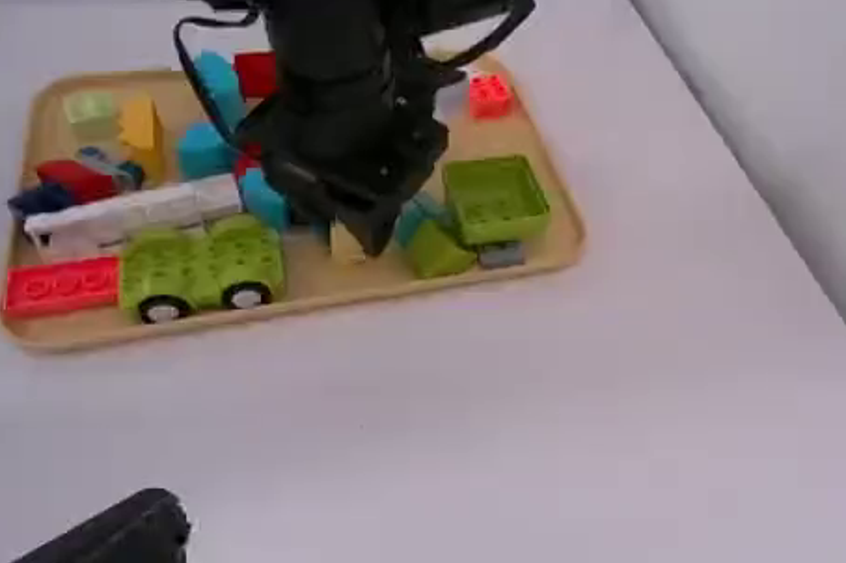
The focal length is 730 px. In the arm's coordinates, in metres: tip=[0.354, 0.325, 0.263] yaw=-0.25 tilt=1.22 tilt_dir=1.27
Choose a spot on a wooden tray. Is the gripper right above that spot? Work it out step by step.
Wooden tray: pixel (306, 304)
Where the gripper would land: below the picture
Error right in the picture ≈ -0.107 m
Error up in the picture ≈ 0.261 m
Picture right, in the arm's axes = (cos(yaw), sin(yaw)) = (cos(-0.25), sin(-0.25)) = (0.969, -0.247)
Picture up, in the arm's axes = (-sin(yaw), cos(yaw)) = (0.247, 0.969)
Move = error right · picture right + error up · picture up = -0.107 · (0.969, -0.247) + 0.261 · (0.247, 0.969) = (-0.039, 0.279) m
Target = tip + move = (0.354, 0.325) + (-0.039, 0.279) = (0.315, 0.604) m
Length of the move = √((-0.039)² + 0.279²) = 0.282 m
Lined up (within 0.02 m)? 0.282 ≥ 0.02, so no
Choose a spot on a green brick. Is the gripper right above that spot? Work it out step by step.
Green brick: pixel (494, 198)
Where the gripper would land: below the picture
Error right in the picture ≈ 0.007 m
Error up in the picture ≈ 0.344 m
Picture right, in the arm's axes = (cos(yaw), sin(yaw)) = (cos(-0.25), sin(-0.25)) = (0.969, -0.247)
Picture up, in the arm's axes = (-sin(yaw), cos(yaw)) = (0.247, 0.969)
Move = error right · picture right + error up · picture up = 0.007 · (0.969, -0.247) + 0.344 · (0.247, 0.969) = (0.092, 0.332) m
Target = tip + move = (0.354, 0.325) + (0.092, 0.332) = (0.446, 0.657) m
Length of the move = √(0.092² + 0.332²) = 0.345 m
Lined up (within 0.02 m)? 0.345 ≥ 0.02, so no
